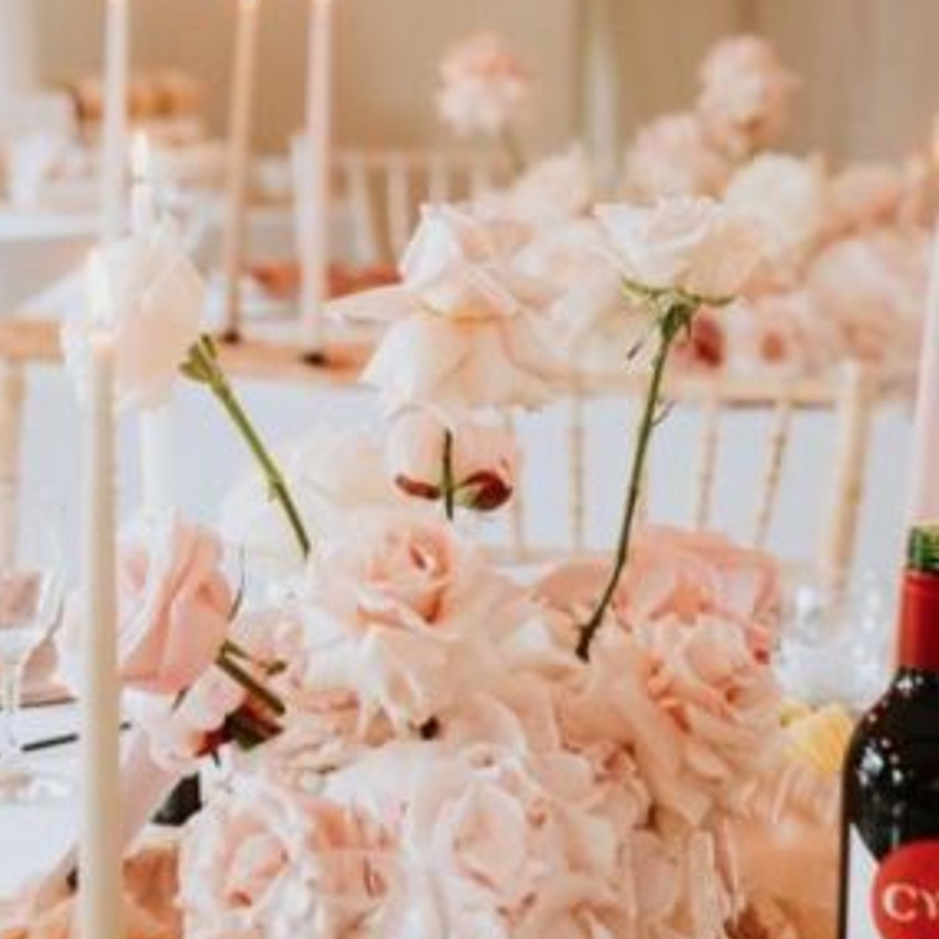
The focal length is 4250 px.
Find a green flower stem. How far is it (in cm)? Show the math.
Location: (643, 438)
Edges: (586, 659), (679, 299)
Apparent size = sqrt((679 - 586)**2 + (659 - 299)**2) = 372 px
Actual size ~ 18.7 cm
Depth = focal length * actual size / apparent size = 4250 * 18.7 / 372 = 213.6 cm
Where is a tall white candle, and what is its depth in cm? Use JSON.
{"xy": [97, 762], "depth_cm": 194.6}
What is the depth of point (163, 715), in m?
2.137
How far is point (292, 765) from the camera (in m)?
2.133
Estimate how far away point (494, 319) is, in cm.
210.6
